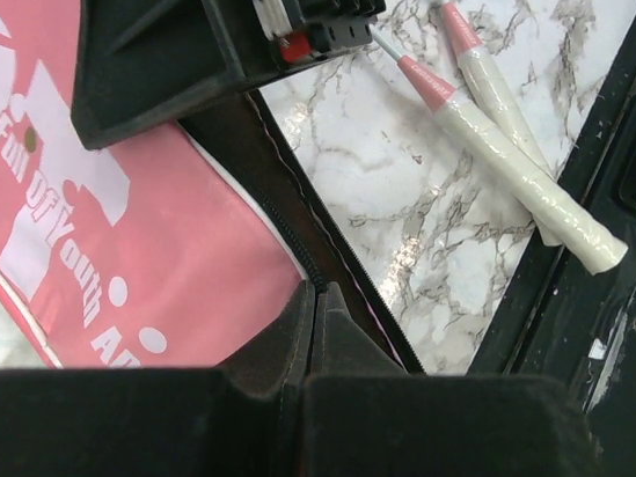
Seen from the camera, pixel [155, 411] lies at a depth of 1.3 inches.
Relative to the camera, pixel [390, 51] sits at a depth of 13.3 inches.
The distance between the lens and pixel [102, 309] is 8.5 inches.
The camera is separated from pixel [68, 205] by 8.5 inches.
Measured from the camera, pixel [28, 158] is 8.7 inches away.
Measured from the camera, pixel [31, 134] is 8.6 inches away.
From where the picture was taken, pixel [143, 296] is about 8.1 inches away.
